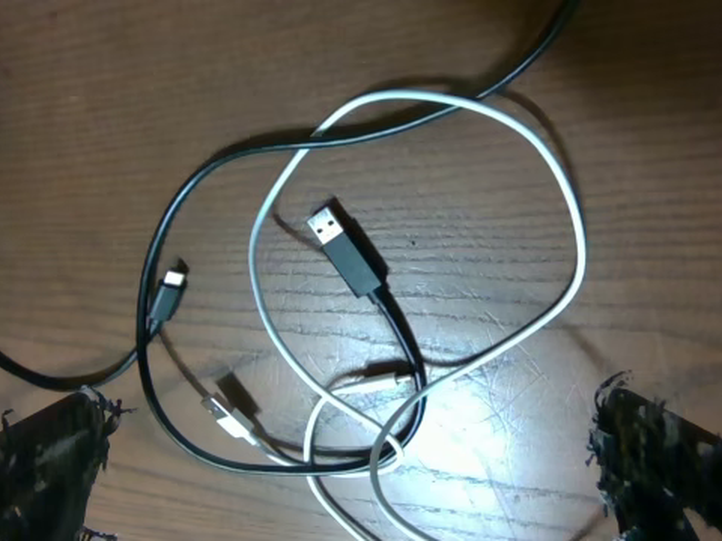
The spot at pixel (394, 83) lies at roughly 7.2 in from the camera.
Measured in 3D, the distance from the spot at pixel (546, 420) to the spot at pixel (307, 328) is 4.3 in.
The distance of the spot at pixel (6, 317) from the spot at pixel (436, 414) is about 9.4 in.
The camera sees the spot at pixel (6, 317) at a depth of 10.3 in.
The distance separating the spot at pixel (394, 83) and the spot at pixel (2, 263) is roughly 8.9 in.
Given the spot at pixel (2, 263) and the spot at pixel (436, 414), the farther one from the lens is the spot at pixel (2, 263).
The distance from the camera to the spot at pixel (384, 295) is 8.1 in.
